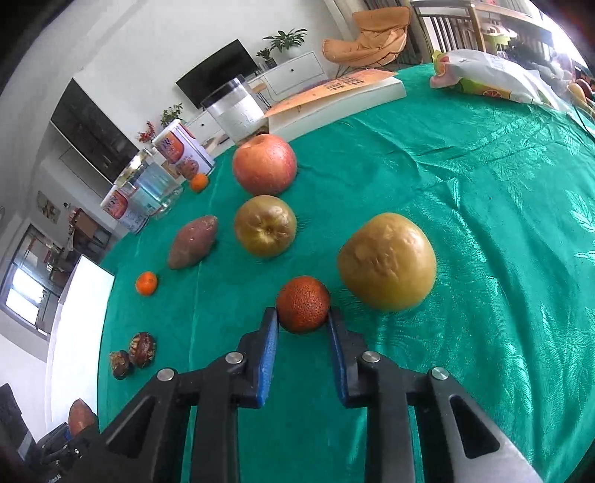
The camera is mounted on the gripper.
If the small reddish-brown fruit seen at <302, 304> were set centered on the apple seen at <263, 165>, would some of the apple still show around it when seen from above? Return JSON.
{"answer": "yes"}
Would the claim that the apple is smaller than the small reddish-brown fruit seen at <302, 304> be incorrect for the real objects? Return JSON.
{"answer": "yes"}
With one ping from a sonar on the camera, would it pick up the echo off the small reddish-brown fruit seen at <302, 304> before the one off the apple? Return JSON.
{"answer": "yes"}
